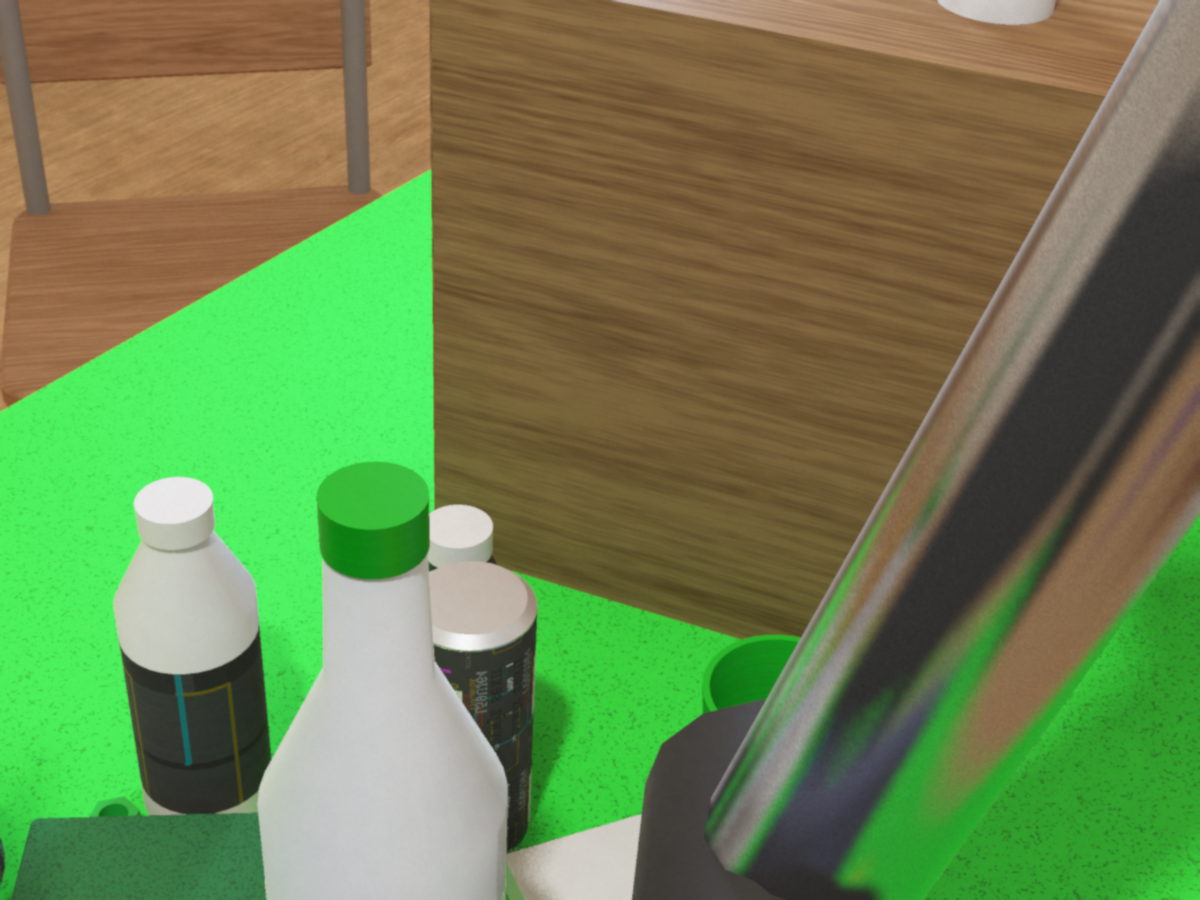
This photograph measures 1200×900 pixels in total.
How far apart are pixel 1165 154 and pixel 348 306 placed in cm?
81.5

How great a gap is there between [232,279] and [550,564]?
1106mm

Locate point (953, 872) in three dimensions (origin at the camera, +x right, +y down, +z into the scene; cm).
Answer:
(15.6, 18.6, 74.0)

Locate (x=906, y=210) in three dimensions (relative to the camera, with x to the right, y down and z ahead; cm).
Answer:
(12.7, -9.9, 69.6)

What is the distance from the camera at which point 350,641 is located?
0.460 metres

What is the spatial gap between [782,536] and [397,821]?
36.8cm

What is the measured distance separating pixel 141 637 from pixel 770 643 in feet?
0.848

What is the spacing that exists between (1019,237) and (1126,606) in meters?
0.311

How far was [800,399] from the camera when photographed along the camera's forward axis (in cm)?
76.6

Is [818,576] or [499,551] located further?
[499,551]

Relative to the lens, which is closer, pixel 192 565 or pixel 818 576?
pixel 192 565

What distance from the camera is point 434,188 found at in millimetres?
780

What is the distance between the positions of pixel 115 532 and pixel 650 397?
0.311 metres

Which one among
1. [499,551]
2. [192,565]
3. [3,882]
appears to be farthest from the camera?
[499,551]

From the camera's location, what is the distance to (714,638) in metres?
0.857

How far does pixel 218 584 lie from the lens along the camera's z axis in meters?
0.673

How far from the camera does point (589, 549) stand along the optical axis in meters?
0.864

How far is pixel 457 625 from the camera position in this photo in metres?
0.656

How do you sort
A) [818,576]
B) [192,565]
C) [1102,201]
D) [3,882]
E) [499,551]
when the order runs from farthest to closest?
1. [499,551]
2. [818,576]
3. [3,882]
4. [192,565]
5. [1102,201]

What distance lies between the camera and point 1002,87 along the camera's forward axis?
65.3 centimetres

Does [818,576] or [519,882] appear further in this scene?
[818,576]

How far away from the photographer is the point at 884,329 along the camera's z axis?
73.0 cm

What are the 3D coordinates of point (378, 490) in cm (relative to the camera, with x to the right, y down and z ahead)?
(-5.9, 1.1, 44.9)
